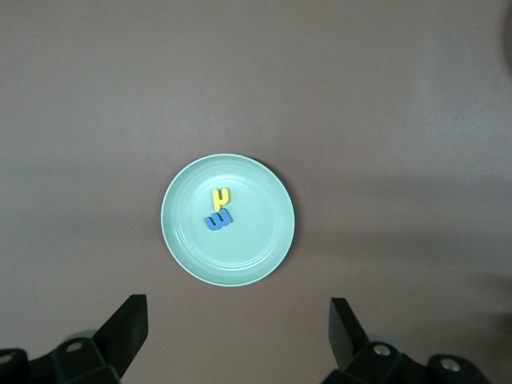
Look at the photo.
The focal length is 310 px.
1. is the plate over 10 cm wide
yep
2. what depth is the plate at
48.2 cm
